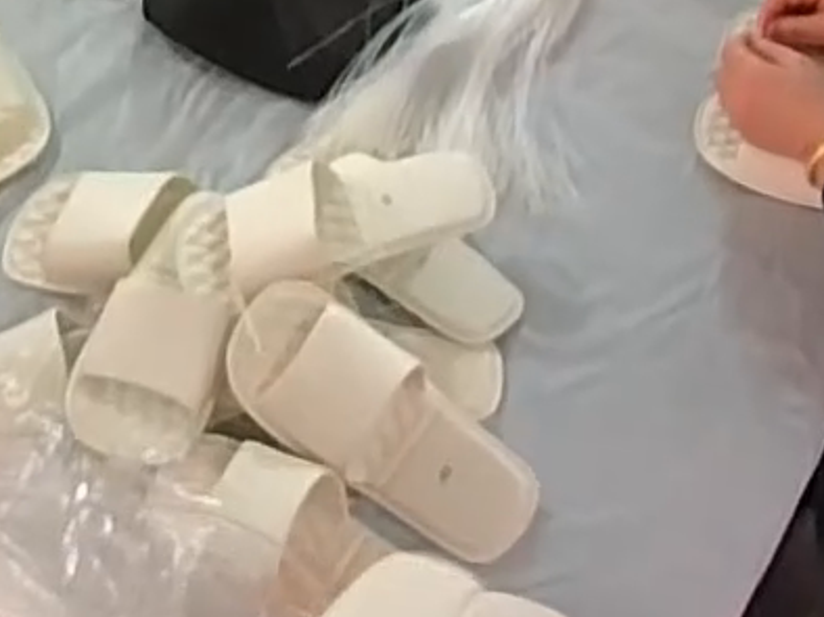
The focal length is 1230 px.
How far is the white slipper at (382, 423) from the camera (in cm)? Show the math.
Edges: (238, 318), (526, 534)
Physical span across the view ≈ 24.9 cm
Apparent span = √((526 − 238)² + (534 − 318)²) = 360 px
Depth = focal length × physical span ÷ apparent span = 1230 × 24.9 ÷ 360 = 85.1 cm
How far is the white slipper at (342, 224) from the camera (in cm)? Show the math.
Edges: (227, 238), (491, 184)
Physical span across the view ≈ 20.2 cm
Apparent span = √((491 − 227)² + (238 − 184)²) = 269 px
Depth = focal length × physical span ÷ apparent span = 1230 × 20.2 ÷ 269 = 92.4 cm
